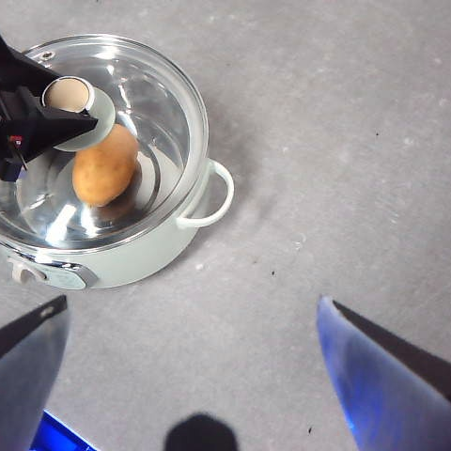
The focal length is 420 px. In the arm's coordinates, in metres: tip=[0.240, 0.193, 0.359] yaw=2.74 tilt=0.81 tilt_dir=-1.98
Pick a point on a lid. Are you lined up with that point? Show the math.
Lid: pixel (159, 103)
Spot straight below the gripper: (184, 388)
Error right in the image: about -0.034 m
Error up in the image: about 0.272 m
Image right, in the arm's axes = (cos(yaw), sin(yaw)) = (cos(2.74), sin(2.74)) = (-0.920, 0.391)
Image up, in the arm's axes = (-sin(yaw), cos(yaw)) = (-0.391, -0.920)
Move = error right * image right + error up * image up = -0.034 * (-0.920, 0.391) + 0.272 * (-0.391, -0.920) = (-0.075, -0.264) m
Goal = tip + move = (0.240, 0.193) + (-0.075, -0.264) = (0.165, -0.071) m
Length of the move = sqrt((-0.075)^2 + (-0.264)^2) = 0.274 m
Lined up (within 0.02 m)? 0.274 >= 0.02, so no
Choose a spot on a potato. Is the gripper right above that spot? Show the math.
Potato: pixel (105, 166)
Spot straight below the gripper: (184, 388)
Error right in the image: about -0.084 m
Error up in the image: about 0.199 m
Image right, in the arm's axes = (cos(yaw), sin(yaw)) = (cos(2.74), sin(2.74)) = (-0.920, 0.391)
Image up, in the arm's axes = (-sin(yaw), cos(yaw)) = (-0.391, -0.920)
Move = error right * image right + error up * image up = -0.084 * (-0.920, 0.391) + 0.199 * (-0.391, -0.920) = (-0.001, -0.216) m
Goal = tip + move = (0.240, 0.193) + (-0.001, -0.216) = (0.239, -0.023) m
Length of the move = sqrt((-0.001)^2 + (-0.216)^2) = 0.216 m
Lined up (within 0.02 m)? 0.216 >= 0.02, so no
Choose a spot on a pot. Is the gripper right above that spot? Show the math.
Pot: pixel (140, 258)
Spot straight below the gripper: (184, 388)
Error right in the image: about -0.046 m
Error up in the image: about 0.110 m
Image right, in the arm's axes = (cos(yaw), sin(yaw)) = (cos(2.74), sin(2.74)) = (-0.920, 0.391)
Image up, in the arm's axes = (-sin(yaw), cos(yaw)) = (-0.391, -0.920)
Move = error right * image right + error up * image up = -0.046 * (-0.920, 0.391) + 0.110 * (-0.391, -0.920) = (-0.001, -0.119) m
Goal = tip + move = (0.240, 0.193) + (-0.001, -0.119) = (0.239, 0.074) m
Length of the move = sqrt((-0.001)^2 + (-0.119)^2) = 0.119 m
Lined up (within 0.02 m)? 0.119 >= 0.02, so no
